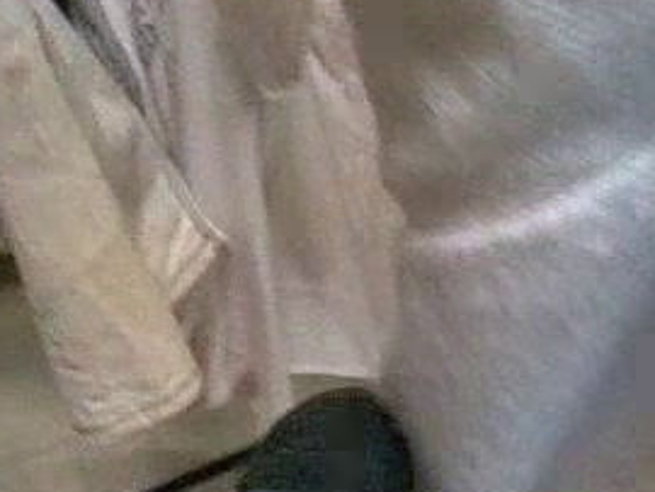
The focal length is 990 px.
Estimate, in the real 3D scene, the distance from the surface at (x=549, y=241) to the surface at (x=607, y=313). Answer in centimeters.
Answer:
It comes to 0.9 centimeters.
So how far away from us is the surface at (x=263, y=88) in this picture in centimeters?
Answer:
Its depth is about 60.0 centimeters.
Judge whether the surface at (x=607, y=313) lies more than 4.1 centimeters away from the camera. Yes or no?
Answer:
Yes
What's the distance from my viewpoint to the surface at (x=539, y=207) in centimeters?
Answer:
It's 7.3 centimeters away.
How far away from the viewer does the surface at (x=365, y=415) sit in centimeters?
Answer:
The camera is 8.7 centimeters from the surface at (x=365, y=415).
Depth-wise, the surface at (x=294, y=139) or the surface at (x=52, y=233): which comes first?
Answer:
The surface at (x=52, y=233) is closer.
